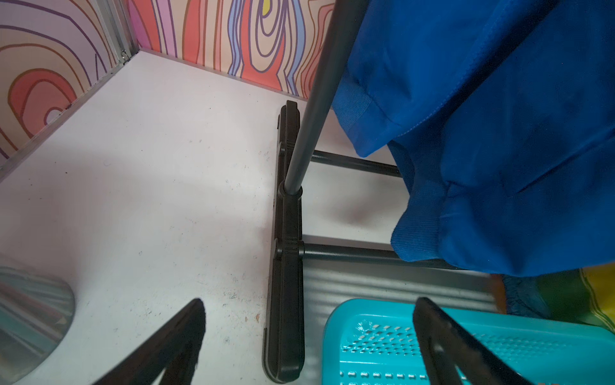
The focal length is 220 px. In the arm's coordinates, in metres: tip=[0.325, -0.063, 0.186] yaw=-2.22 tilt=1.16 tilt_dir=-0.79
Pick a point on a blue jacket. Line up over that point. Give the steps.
Blue jacket: at (481, 84)
Spot straight below the gripper: (257, 345)
Error right in the picture ≈ 0.099 m
Error up in the picture ≈ 0.121 m
Picture right, in the arm's axes = (cos(yaw), sin(yaw)) = (cos(-2.22), sin(-2.22)) = (-0.605, -0.797)
Picture up, in the arm's axes = (-sin(yaw), cos(yaw)) = (0.797, -0.605)
Move = error right * picture right + error up * picture up = 0.099 * (-0.605, -0.797) + 0.121 * (0.797, -0.605) = (0.037, -0.152) m
Target = tip + move = (0.325, -0.063) + (0.037, -0.152) = (0.362, -0.215) m
Length of the move = sqrt(0.037^2 + (-0.152)^2) = 0.156 m
Already lined up (within 0.02 m)? 0.156 >= 0.02, so no
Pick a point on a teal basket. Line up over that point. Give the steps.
Teal basket: at (562, 353)
Spot straight below the gripper: (257, 345)
Error right in the picture ≈ 0.319 m
Error up in the picture ≈ -0.007 m
Picture right, in the arm's axes = (cos(yaw), sin(yaw)) = (cos(-2.22), sin(-2.22)) = (-0.605, -0.797)
Picture up, in the arm's axes = (-sin(yaw), cos(yaw)) = (0.797, -0.605)
Move = error right * picture right + error up * picture up = 0.319 * (-0.605, -0.797) + (-0.007) * (0.797, -0.605) = (-0.199, -0.250) m
Target = tip + move = (0.325, -0.063) + (-0.199, -0.250) = (0.126, -0.313) m
Length of the move = sqrt((-0.199)^2 + (-0.250)^2) = 0.320 m
Already lined up (within 0.02 m)? 0.320 >= 0.02, so no
